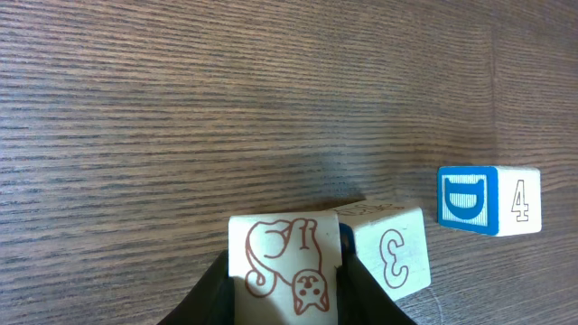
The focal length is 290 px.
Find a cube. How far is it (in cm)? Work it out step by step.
Pixel: (489, 194)
Opposite edges: (489, 166), (489, 235)
Apparent span = 235 - 166 = 69 px
Physical span ≈ 2.9 cm
Distance from the camera = focal length · physical span / apparent span = 290 · 2.9 / 69 = 12.2 cm
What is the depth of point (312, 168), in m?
0.12
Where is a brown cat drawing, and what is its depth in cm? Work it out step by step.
Pixel: (285, 260)
Opposite edges: (251, 270), (320, 264)
Apparent span = √((320 - 251)² + (270 - 264)²) = 69 px
Physical span ≈ 1.9 cm
Distance from the camera = focal length · physical span / apparent span = 290 · 1.9 / 69 = 8.0 cm
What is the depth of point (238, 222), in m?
0.08
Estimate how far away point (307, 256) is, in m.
0.08
